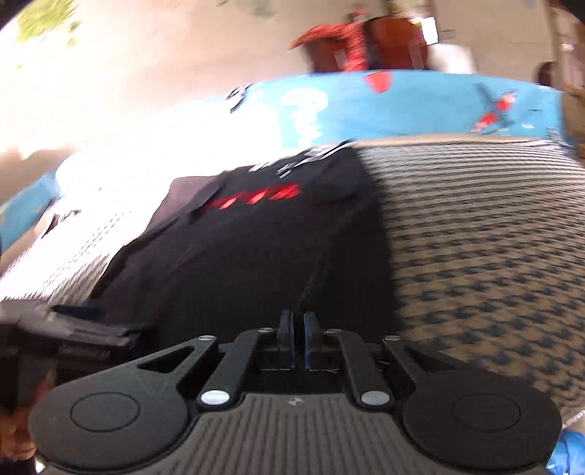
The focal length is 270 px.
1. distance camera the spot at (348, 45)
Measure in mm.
About 1044 mm.
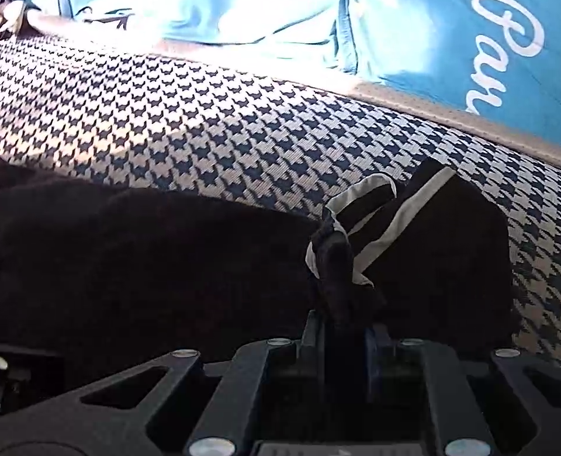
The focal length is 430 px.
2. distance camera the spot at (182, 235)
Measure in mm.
About 237 mm.
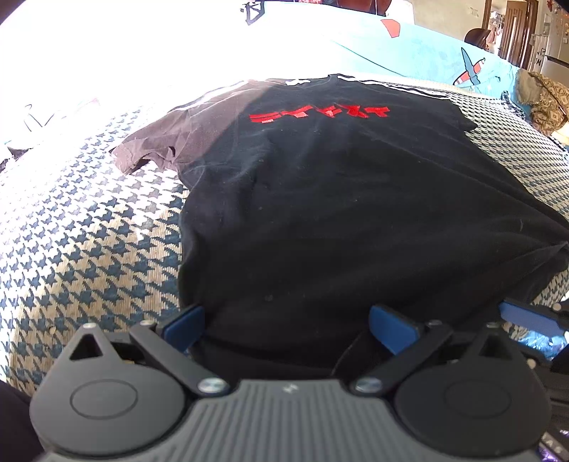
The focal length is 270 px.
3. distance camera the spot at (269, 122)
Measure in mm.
About 307 mm.
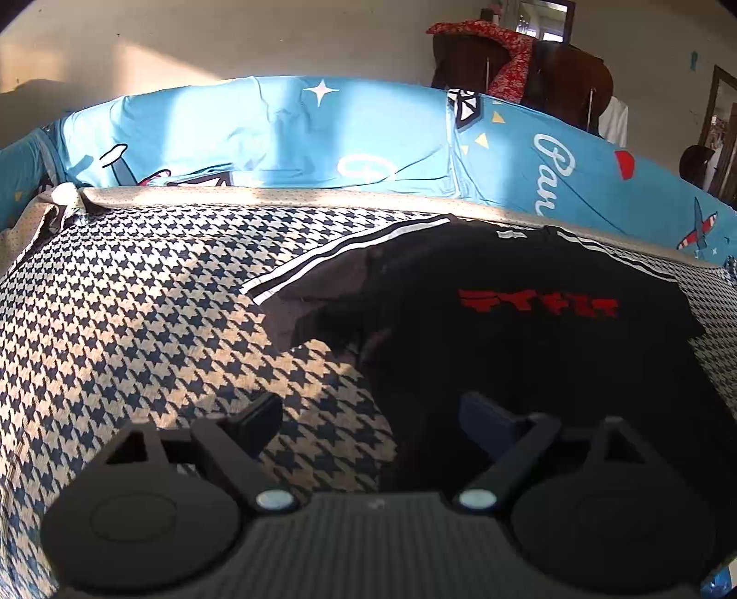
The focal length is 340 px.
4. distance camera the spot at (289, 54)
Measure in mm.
About 813 mm.
